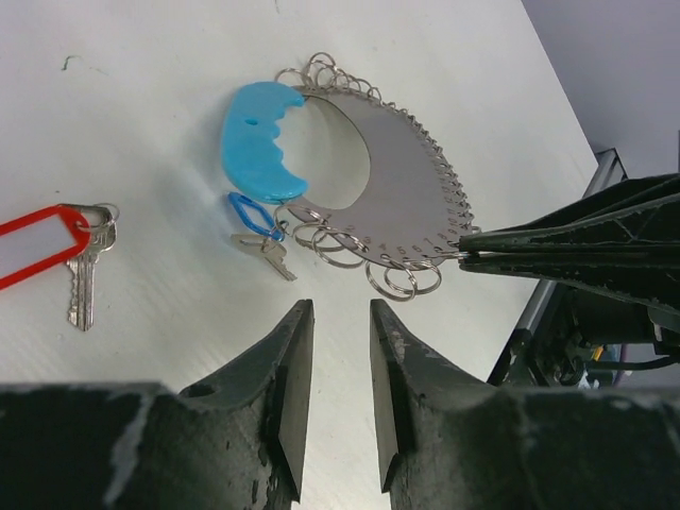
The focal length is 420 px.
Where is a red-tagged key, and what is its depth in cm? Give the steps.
Location: (40, 239)
Edges: (26, 216), (48, 266)
Apparent size = sqrt((48 - 26)^2 + (266 - 216)^2) = 55 px
Real size ≈ 2.1 cm
Distance from the camera = focal length * real size / apparent size = 420 * 2.1 / 55 = 16.0 cm
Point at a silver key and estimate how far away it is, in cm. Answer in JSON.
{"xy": [256, 244], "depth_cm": 22.0}
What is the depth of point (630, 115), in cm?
55.2
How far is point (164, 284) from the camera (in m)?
0.188
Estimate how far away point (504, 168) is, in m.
0.393
